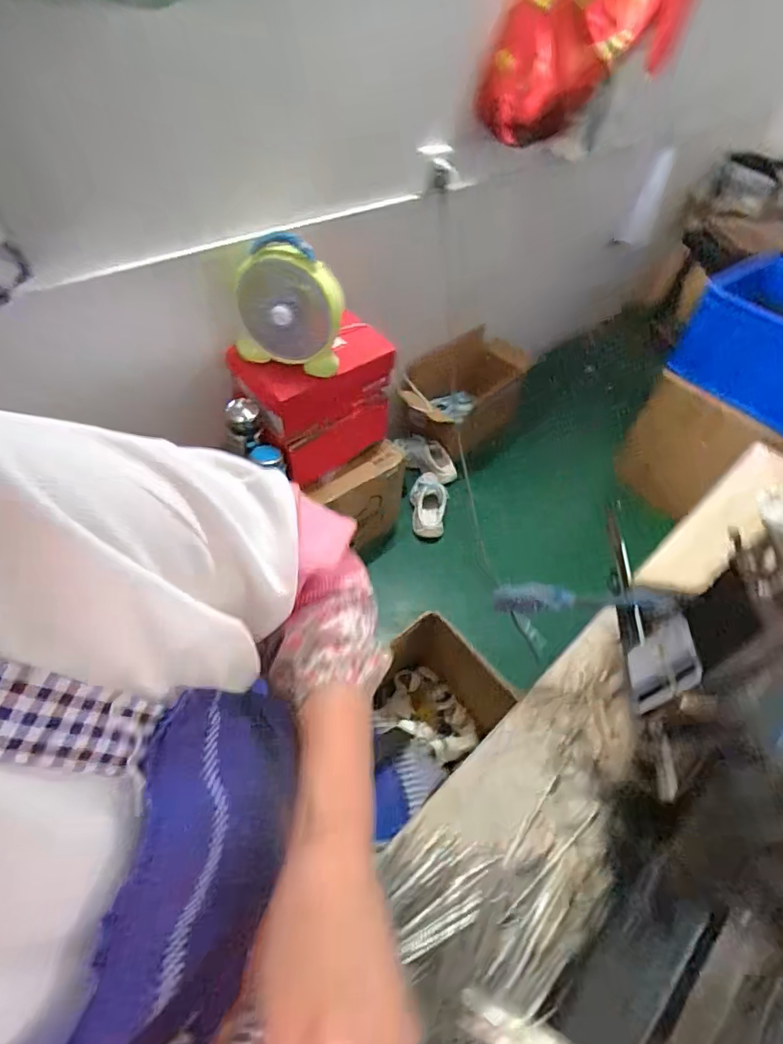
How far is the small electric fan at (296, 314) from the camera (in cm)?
104.2
